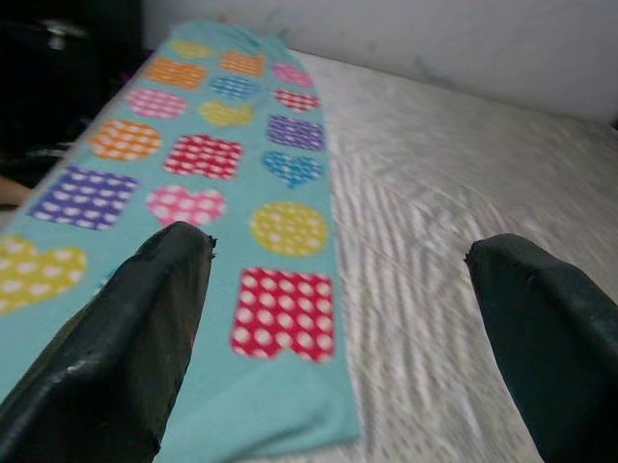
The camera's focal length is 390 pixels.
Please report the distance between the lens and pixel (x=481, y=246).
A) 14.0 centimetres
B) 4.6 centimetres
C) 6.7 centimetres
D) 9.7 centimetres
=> D) 9.7 centimetres
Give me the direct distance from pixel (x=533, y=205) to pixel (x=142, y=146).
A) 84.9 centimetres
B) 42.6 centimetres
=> A) 84.9 centimetres
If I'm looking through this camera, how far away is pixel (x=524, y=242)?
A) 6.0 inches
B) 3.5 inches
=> B) 3.5 inches
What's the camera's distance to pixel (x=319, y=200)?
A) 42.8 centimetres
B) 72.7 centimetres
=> B) 72.7 centimetres
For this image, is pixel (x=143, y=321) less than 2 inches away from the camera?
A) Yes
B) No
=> B) No
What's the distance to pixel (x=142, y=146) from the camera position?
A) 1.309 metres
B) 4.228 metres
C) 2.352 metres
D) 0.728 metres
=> D) 0.728 metres
